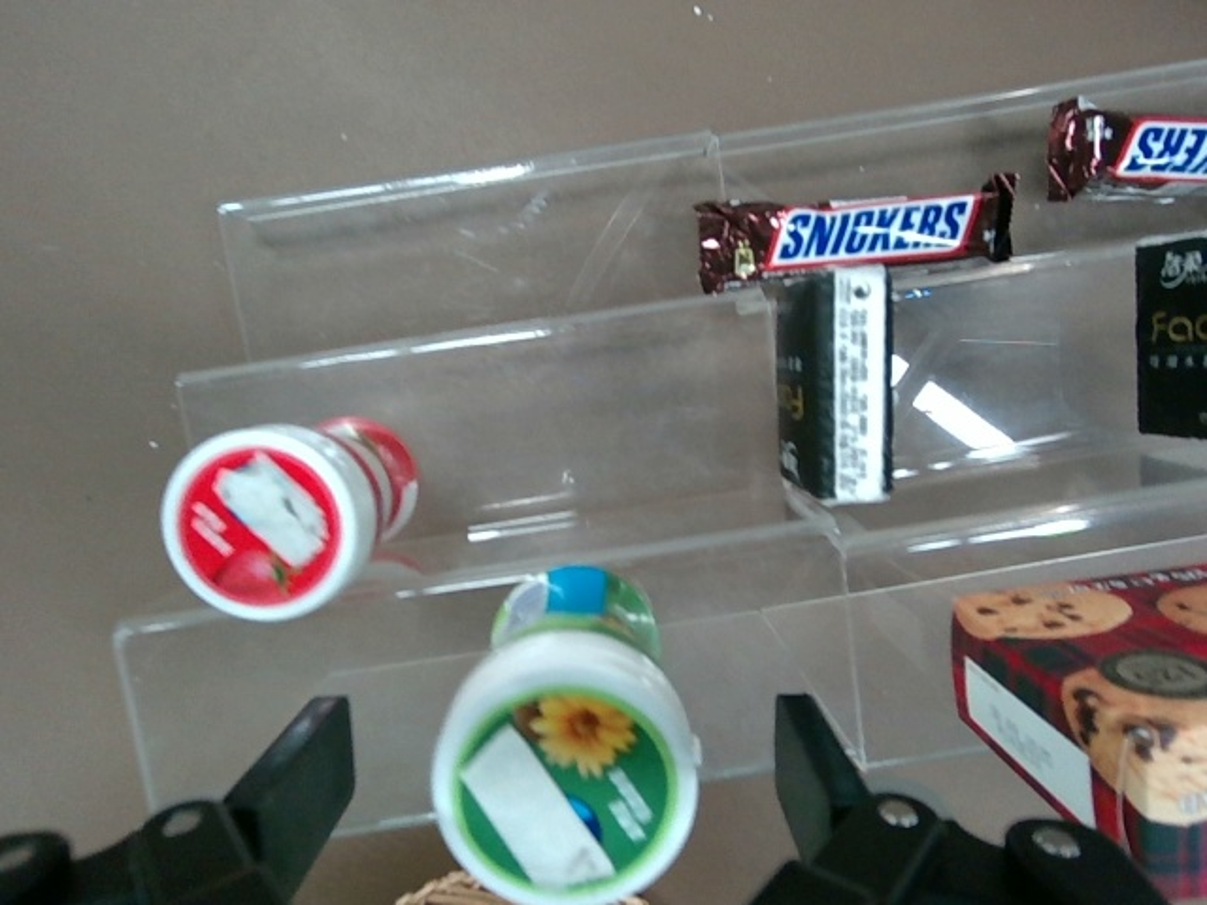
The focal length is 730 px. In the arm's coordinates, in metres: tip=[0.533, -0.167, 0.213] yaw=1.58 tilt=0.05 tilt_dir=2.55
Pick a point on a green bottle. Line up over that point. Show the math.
Green bottle: pixel (566, 756)
Going straight down, the gripper lands at: (566, 703)
Offset right in the image ≈ 0.000 m
Offset up in the image ≈ -0.007 m
Image right, in the arm's axes = (cos(yaw), sin(yaw)) = (cos(1.58), sin(1.58)) = (-0.009, 1.000)
Image up, in the arm's axes = (-sin(yaw), cos(yaw)) = (-1.000, -0.009)
Move = offset right × image right + offset up × image up = 0.000 × (-0.009, 1.000) + (-0.007) × (-1.000, -0.009) = (0.007, 0.000) m
Target = tip + move = (0.533, -0.167) + (0.007, 0.000) = (0.540, -0.167) m
Distance to move = √(0.007² + 0.000²) = 0.007 m
Already lined up (within 0.02 m)? 0.007 < 0.02, so yes
